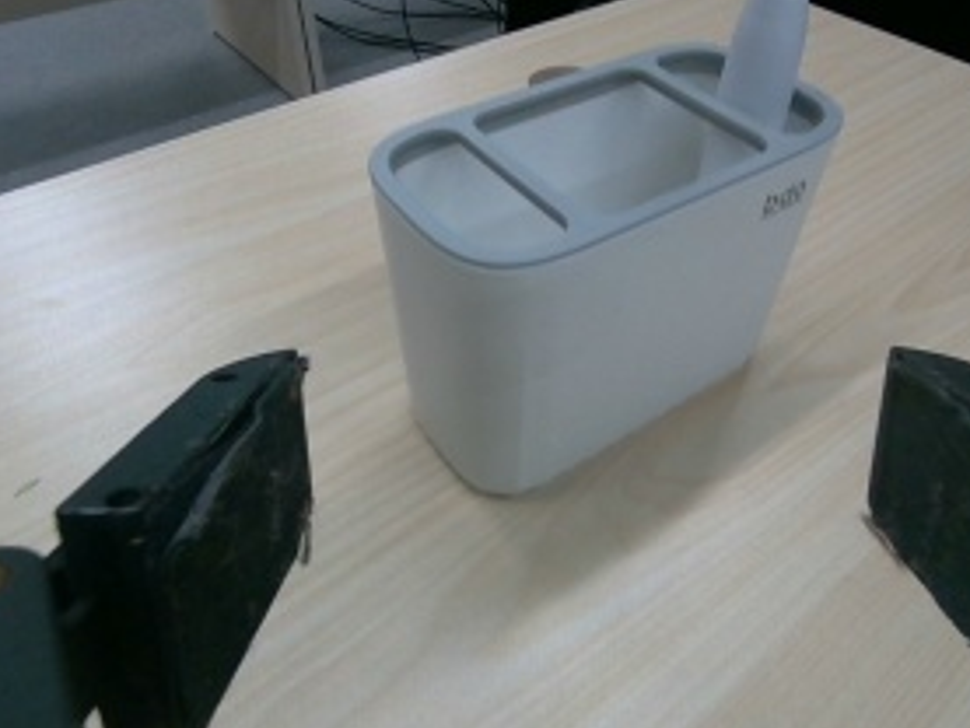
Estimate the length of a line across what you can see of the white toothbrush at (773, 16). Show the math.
Real size: about 1.9 cm
Opposite edges: (743, 8), (804, 25)
Size in pixels = sqrt((804 - 743)^2 + (25 - 8)^2) = 63 px
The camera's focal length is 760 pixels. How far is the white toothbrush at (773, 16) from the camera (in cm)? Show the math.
Depth = focal length * real size / size in pixels = 760 * 1.9 / 63 = 22.9 cm
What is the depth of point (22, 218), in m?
0.378
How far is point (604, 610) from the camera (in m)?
0.244
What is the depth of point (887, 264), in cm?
37.5
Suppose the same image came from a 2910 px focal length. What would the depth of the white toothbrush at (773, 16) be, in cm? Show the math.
Depth = focal length * real size / size in pixels = 2910 * 1.9 / 63 = 87.8 cm
